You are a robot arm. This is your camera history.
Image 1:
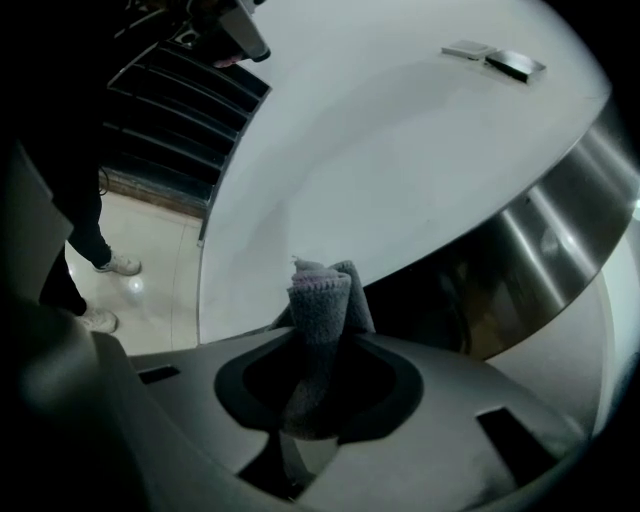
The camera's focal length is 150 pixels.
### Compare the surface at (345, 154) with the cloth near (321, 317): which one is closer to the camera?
The cloth near (321, 317)

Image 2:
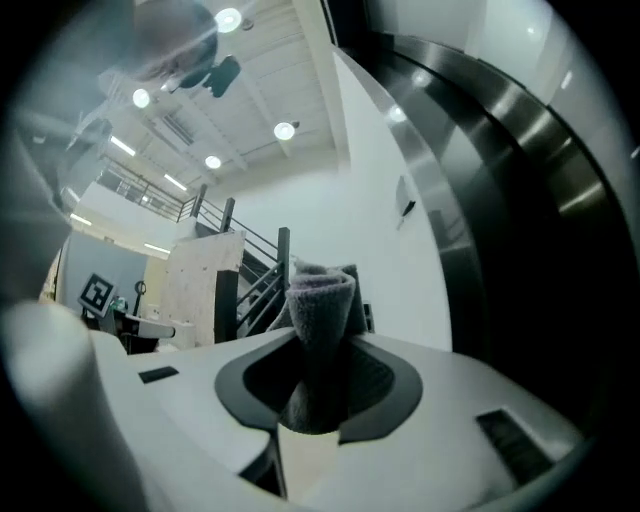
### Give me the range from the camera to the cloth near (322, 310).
Approximately 77 mm

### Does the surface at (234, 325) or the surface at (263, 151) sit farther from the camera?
The surface at (263, 151)

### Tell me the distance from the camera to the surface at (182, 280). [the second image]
Approximately 1687 mm

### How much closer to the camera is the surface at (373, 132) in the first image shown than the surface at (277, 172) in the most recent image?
4074 mm

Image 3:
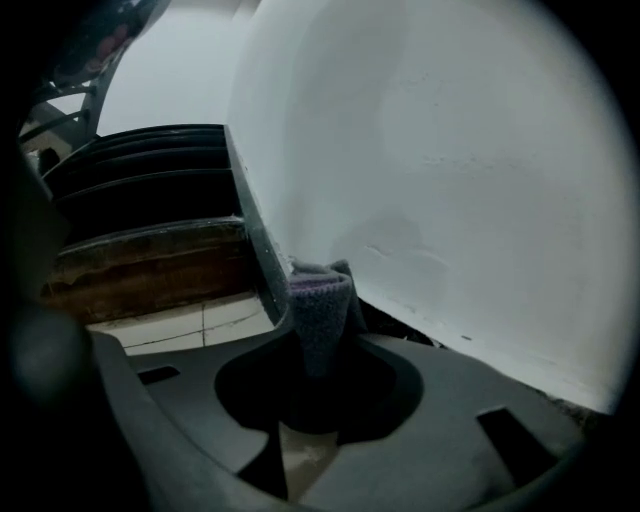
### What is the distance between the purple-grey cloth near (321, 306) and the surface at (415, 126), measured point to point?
Approximately 135 mm

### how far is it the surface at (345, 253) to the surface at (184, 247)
Approximately 285 mm

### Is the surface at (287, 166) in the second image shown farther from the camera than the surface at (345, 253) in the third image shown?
Yes

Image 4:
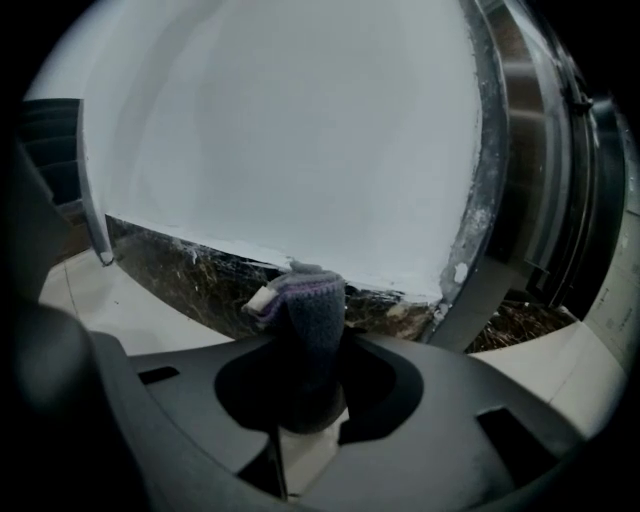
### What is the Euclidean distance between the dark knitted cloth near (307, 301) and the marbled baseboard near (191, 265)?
Approximately 137 mm

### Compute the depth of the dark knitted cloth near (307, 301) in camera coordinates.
Approximately 75 mm

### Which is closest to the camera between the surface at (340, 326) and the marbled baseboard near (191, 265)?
The surface at (340, 326)

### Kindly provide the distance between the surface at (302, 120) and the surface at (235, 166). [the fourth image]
Approximately 72 mm

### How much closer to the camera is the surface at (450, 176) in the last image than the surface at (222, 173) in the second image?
4476 mm

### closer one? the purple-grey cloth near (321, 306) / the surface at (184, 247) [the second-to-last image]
The purple-grey cloth near (321, 306)

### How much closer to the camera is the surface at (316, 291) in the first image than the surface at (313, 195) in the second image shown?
3640 mm

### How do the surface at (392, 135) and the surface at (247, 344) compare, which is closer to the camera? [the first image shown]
The surface at (247, 344)

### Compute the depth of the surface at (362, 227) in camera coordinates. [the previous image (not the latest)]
Approximately 125 mm

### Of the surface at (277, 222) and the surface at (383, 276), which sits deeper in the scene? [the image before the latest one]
The surface at (277, 222)

